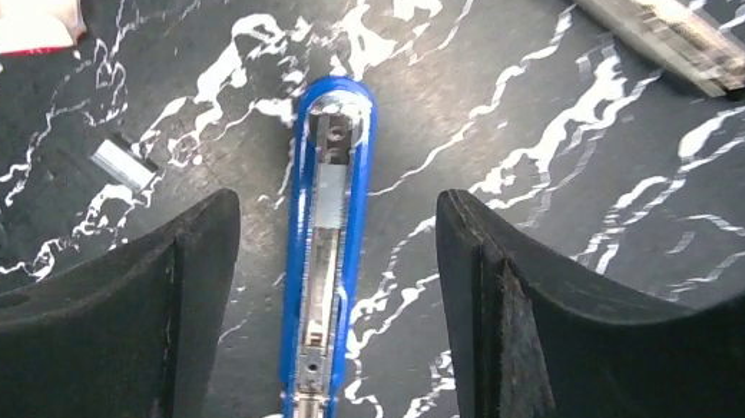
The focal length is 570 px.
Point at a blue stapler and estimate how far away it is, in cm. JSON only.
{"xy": [327, 259], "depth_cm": 24.8}
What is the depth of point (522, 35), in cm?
27.1
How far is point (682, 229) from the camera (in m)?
0.291
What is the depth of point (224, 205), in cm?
13.0
